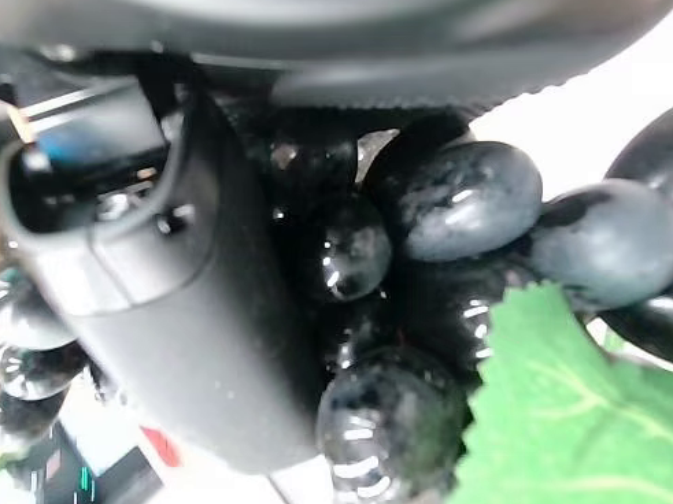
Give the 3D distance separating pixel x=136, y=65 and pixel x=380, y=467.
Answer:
0.068 m
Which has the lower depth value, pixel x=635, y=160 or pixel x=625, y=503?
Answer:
pixel x=625, y=503
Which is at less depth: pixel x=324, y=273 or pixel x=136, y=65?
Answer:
pixel x=136, y=65
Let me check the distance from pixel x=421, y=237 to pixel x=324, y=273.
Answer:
0.018 m
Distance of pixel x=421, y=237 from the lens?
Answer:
0.074 m
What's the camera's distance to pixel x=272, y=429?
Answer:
0.081 m
